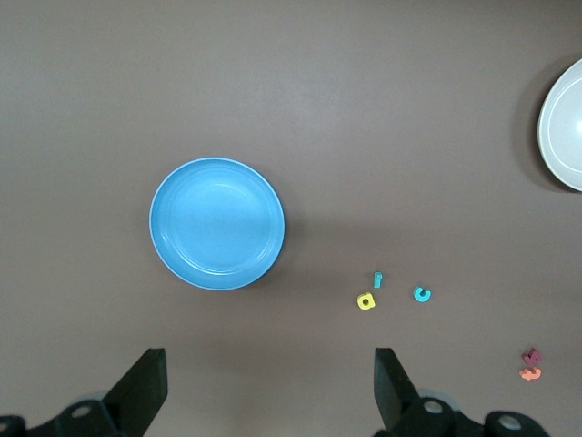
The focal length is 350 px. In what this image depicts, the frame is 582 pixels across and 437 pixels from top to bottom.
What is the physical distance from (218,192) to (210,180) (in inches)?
0.83

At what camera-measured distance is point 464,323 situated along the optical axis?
0.570m

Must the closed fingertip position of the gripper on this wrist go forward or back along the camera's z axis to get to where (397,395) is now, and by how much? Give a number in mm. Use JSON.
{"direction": "back", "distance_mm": 50}

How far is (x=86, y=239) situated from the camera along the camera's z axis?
0.547 meters

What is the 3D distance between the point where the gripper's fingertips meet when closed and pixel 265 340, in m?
0.435

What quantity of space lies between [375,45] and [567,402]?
0.666 metres

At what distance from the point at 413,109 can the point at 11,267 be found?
66.7 cm

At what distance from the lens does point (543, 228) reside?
53.8 centimetres

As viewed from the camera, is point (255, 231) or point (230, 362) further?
point (230, 362)

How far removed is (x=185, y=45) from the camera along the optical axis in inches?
19.34

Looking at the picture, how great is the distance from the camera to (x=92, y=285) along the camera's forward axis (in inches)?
22.11

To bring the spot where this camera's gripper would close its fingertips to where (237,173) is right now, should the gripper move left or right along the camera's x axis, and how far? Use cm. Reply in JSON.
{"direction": "left", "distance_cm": 7.2}

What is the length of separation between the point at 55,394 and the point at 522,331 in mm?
793

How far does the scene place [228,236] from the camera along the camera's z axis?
21.22 inches

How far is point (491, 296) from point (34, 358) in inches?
29.98

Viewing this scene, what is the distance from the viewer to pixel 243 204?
1.738ft

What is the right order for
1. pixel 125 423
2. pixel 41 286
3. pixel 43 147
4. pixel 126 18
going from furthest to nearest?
pixel 41 286 → pixel 43 147 → pixel 126 18 → pixel 125 423

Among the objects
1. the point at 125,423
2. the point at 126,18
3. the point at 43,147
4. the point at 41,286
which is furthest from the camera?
the point at 41,286

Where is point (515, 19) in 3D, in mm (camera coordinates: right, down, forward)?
(305, -279, 481)

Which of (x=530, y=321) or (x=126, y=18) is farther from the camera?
(x=530, y=321)

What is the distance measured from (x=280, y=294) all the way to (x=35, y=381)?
44.7 cm

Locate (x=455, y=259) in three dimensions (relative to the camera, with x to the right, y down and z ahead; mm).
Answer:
(252, 57, 548)

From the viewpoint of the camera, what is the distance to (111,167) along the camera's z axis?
52.5 centimetres

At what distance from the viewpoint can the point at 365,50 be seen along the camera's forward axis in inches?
19.32

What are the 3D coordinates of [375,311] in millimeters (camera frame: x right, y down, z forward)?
(131, 143, 566)

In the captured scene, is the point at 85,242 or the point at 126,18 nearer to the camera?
the point at 126,18

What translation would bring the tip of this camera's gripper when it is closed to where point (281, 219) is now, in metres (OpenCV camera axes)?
(-0.008, -0.066, 0.348)
